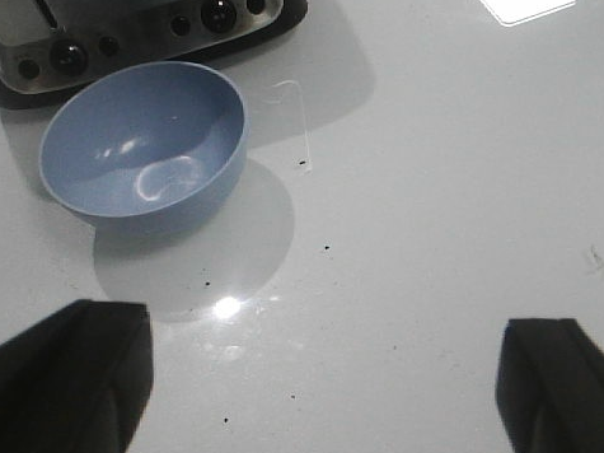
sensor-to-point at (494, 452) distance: 31.5 centimeters.
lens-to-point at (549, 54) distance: 47.1 centimeters.
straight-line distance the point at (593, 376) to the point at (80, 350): 7.5 centimeters.
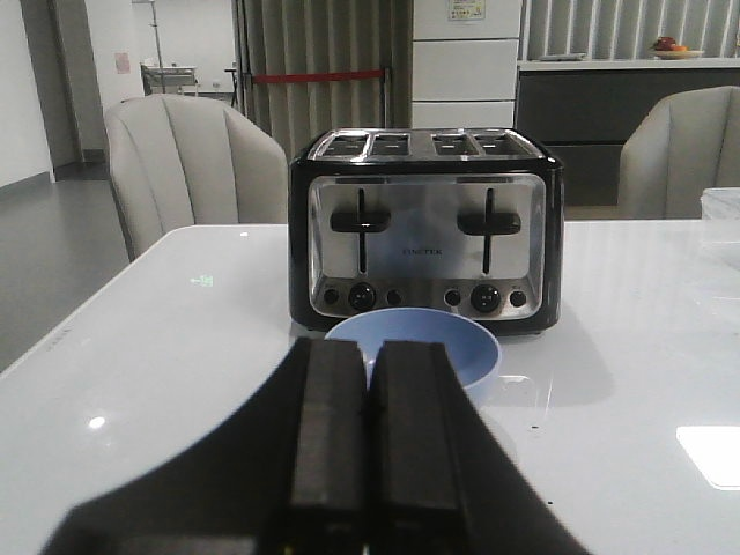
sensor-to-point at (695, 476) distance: 37.4 centimeters.
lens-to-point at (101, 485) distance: 37.7 centimeters.
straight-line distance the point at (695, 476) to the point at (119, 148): 142.3 centimeters.
